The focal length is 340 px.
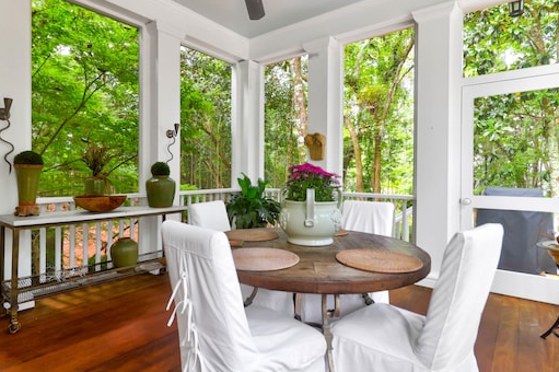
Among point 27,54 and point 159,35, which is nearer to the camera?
point 27,54

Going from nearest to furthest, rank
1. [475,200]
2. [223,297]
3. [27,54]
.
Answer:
[223,297], [27,54], [475,200]

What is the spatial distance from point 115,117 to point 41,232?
4.32 ft

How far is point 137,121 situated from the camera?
11.9 feet

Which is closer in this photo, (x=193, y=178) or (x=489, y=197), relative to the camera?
(x=489, y=197)

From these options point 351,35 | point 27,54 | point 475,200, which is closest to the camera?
point 27,54

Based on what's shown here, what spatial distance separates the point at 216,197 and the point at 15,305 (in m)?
2.51

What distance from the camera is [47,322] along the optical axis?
8.05 feet

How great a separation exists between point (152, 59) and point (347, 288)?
3427mm

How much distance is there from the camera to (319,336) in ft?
4.63

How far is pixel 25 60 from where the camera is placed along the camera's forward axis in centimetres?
265

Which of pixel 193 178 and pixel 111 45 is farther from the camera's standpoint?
pixel 193 178

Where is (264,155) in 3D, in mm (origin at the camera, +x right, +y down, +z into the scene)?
(-227, -448, 4924)

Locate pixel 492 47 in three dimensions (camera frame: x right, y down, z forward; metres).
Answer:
(2.00, -1.30, 3.12)

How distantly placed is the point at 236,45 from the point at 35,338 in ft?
12.9

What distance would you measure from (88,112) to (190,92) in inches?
50.9

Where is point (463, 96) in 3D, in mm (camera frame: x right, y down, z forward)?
(1765, -860, 3211)

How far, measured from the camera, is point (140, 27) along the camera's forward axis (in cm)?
363

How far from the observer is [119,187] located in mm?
3541

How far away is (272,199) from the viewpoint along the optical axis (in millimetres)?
4624

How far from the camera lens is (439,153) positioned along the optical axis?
3230mm

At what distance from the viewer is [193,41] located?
4.09 m

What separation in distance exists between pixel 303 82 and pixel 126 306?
3.48 meters
